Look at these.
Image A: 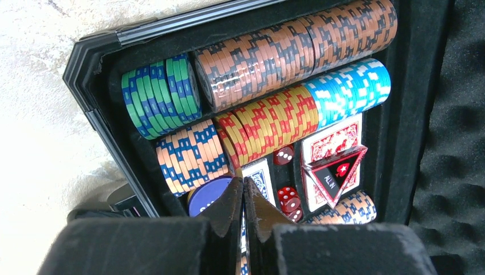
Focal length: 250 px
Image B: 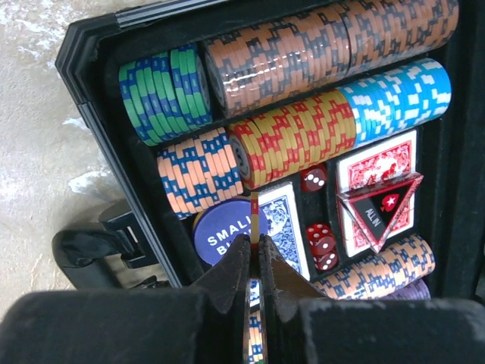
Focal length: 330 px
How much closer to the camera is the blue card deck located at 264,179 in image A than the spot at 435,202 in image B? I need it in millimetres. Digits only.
42

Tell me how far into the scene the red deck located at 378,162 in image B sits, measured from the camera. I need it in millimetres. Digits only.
229

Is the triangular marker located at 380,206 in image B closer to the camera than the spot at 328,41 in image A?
no

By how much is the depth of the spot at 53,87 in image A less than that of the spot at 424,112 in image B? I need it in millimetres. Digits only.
49

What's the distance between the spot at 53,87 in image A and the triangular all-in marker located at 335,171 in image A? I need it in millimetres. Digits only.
221

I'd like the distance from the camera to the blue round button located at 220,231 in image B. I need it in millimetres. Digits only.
198

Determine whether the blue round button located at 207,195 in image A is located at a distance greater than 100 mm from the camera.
yes

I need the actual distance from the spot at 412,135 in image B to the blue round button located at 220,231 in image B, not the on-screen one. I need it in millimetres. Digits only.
152

